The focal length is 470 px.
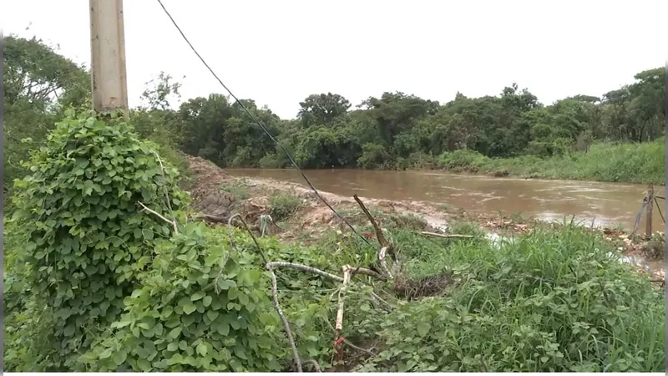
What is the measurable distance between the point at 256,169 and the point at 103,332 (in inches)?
1478

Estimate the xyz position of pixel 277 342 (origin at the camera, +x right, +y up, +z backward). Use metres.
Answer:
(-0.28, -0.77, -2.33)

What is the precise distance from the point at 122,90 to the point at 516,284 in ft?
9.32

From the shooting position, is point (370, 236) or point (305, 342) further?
point (370, 236)

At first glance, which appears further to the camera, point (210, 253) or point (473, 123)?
point (473, 123)

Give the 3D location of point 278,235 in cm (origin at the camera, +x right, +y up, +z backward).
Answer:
(-91, -78, -775)

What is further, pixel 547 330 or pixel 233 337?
pixel 547 330

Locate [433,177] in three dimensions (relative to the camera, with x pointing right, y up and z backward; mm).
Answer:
(5572, 583, -26281)

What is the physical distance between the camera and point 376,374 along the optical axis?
2.23 m

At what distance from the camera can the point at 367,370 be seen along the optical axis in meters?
2.42

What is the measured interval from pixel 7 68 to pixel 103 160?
1031cm

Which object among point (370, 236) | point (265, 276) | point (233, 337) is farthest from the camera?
point (370, 236)

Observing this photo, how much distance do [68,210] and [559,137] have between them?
1132 inches

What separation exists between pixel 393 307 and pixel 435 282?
29.0 inches

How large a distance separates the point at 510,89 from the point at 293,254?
31021 mm

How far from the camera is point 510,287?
316cm

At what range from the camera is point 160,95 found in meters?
13.9

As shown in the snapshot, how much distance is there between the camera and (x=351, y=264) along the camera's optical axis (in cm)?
462

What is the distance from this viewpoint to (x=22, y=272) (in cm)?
257

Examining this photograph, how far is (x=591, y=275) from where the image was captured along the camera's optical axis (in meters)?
2.95

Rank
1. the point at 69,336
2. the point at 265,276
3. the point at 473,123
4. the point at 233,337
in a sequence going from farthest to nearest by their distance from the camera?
the point at 473,123 → the point at 265,276 → the point at 69,336 → the point at 233,337

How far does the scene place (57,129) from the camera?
2580 mm

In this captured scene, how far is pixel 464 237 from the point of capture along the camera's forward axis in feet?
17.7
